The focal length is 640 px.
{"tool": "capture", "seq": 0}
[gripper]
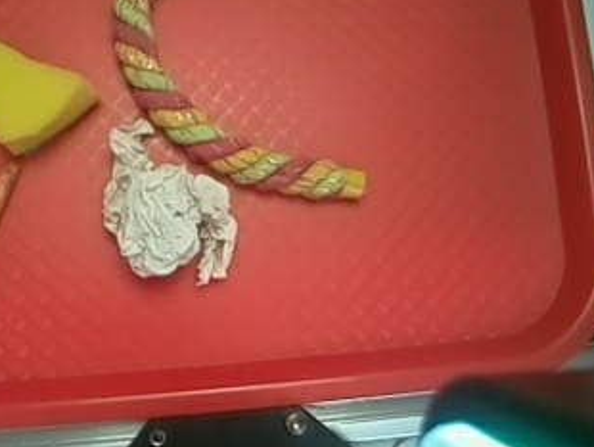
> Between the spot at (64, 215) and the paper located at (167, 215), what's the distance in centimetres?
6.3 cm
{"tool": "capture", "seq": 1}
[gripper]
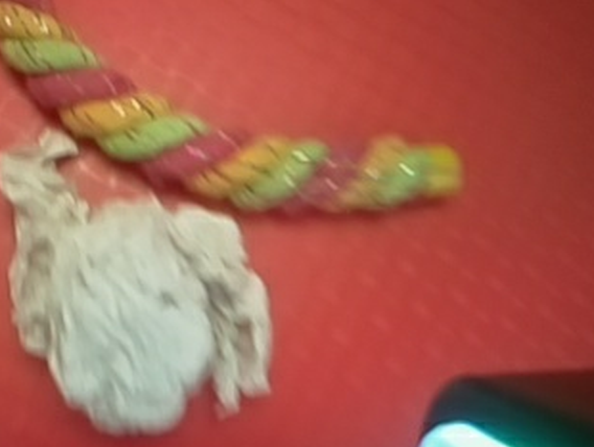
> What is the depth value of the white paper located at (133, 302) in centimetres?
11.4 cm
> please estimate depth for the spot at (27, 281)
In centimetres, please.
12.5 cm
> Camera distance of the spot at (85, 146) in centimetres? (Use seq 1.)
15.2 cm
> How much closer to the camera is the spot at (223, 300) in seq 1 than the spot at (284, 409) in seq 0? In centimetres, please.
12.5 cm
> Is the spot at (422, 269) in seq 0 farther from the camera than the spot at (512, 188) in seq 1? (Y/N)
Y
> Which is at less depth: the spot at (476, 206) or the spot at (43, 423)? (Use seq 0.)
the spot at (43, 423)
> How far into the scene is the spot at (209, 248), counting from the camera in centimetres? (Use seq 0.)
26.9 cm
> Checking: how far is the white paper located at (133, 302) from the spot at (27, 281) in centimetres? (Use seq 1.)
2.9 cm
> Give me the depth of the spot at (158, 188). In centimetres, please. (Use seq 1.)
15.4 cm
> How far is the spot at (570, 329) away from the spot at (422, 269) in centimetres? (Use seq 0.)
6.9 cm
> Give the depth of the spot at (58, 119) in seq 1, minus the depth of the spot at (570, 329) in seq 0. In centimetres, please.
-14.1 cm
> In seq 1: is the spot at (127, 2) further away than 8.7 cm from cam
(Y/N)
Y
